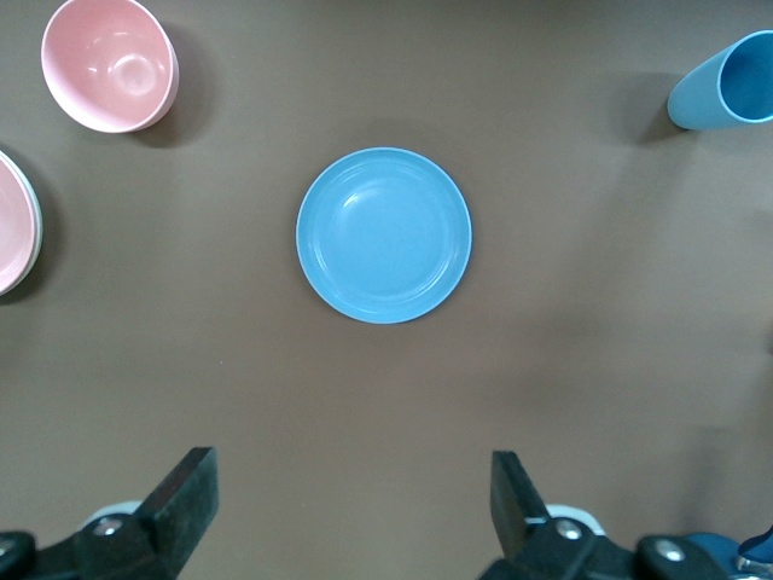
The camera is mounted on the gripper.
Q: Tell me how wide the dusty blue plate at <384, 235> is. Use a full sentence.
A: Measured across, the dusty blue plate at <384, 235> comes to 20.2 cm.
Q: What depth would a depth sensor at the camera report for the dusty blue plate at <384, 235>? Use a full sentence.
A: The depth of the dusty blue plate at <384, 235> is 54.8 cm.
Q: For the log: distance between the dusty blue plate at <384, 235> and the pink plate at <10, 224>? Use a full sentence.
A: The estimated distance from the pink plate at <10, 224> to the dusty blue plate at <384, 235> is 44.4 cm.
